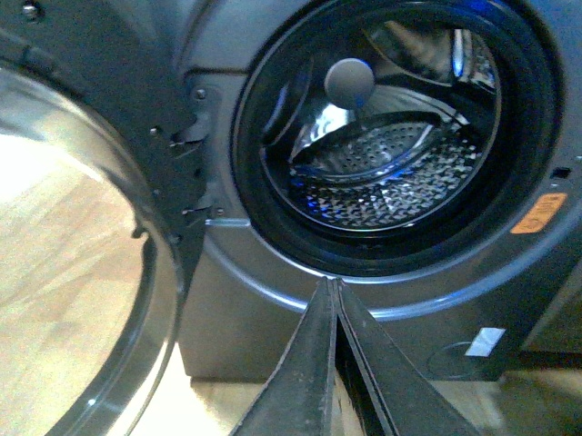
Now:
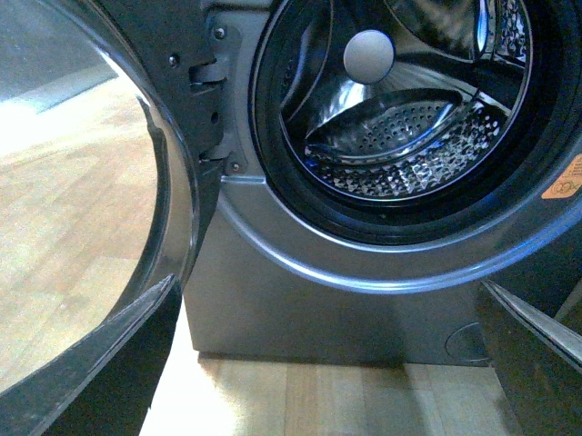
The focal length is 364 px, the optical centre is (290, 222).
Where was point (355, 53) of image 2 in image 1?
[336, 81]
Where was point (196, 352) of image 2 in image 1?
[189, 377]
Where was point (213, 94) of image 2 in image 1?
[195, 152]
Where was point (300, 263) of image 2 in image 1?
[285, 295]
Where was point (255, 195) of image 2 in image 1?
[240, 236]
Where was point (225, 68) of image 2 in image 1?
[206, 126]
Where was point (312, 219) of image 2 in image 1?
[295, 255]
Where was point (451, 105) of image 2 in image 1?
[431, 126]
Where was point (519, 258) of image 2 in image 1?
[493, 287]
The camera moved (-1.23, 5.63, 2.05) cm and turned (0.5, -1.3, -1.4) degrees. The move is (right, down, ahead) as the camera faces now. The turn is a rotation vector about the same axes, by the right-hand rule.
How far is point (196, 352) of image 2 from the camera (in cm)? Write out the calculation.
In image 1: (189, 377)
Lens distortion: small
Corrected for the turn = (189, 377) rotated by (-0.5, 1.3, 1.4) degrees = (194, 377)
Shift in y = 377 − 352 = 25 px
Pixels from centre = 377 − 222 = 155 px
Depth = (focal length × move down − pixels from centre × move ahead) ÷ shift = (364 × 5.63 − 155 × 2.05) ÷ 25 = (2049.32 − 317.75) ÷ 25 = 1731.57 ÷ 25 = 69.3 cm
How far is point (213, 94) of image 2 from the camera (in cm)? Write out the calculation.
In image 1: (195, 152)
Lens distortion: small
Corrected for the turn = (195, 152) rotated by (-0.5, 1.3, 1.4) degrees = (206, 153)
Shift in y = 153 − 94 = 59 px
Pixels from centre = 153 − 222 = -69 px
Depth = (focal length × move down − pixels from centre × move ahead) ÷ shift = (364 × 5.63 − (-69) × 2.05) ÷ 59 = (2049.32 − (-141.45)) ÷ 59 = 2190.77 ÷ 59 = 37.1 cm
